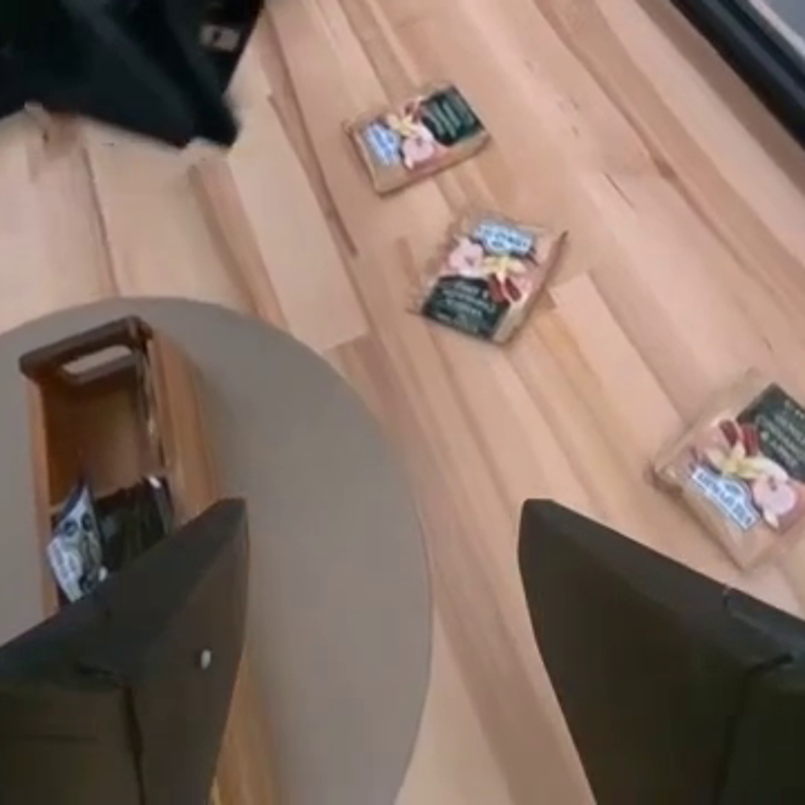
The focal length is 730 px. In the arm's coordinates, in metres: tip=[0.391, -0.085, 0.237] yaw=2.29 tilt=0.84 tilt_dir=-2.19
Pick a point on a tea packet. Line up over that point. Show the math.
Tea packet: pixel (759, 468)
Spot straight below the gripper: (487, 680)
Gap right in the image ≈ 0.129 m
Gap up in the image ≈ 0.085 m
Image right, in the arm's axes = (cos(yaw), sin(yaw)) = (cos(2.29), sin(2.29)) = (-0.659, 0.752)
Image up, in the arm's axes = (-sin(yaw), cos(yaw)) = (-0.752, -0.659)
Move = gap right × image right + gap up × image up = 0.129 × (-0.659, 0.752) + 0.085 × (-0.752, -0.659) = (-0.149, 0.041) m
Goal = tip + move = (0.391, -0.085) + (-0.149, 0.041) = (0.242, -0.044) m
Distance to move = √((-0.149)² + 0.041²) = 0.155 m
Lined up to begin with (within 0.02 m)? 0.155 ≥ 0.02, so no
